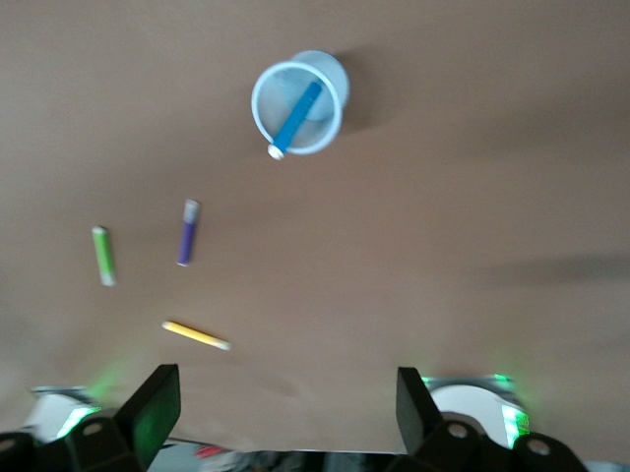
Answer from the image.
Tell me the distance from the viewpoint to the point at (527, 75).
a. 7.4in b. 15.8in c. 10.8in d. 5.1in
b.
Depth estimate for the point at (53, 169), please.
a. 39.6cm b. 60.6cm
b.
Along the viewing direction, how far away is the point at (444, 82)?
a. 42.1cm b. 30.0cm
a.
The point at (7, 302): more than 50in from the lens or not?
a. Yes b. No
b.
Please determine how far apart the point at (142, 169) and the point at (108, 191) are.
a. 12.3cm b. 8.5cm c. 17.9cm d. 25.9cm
b.
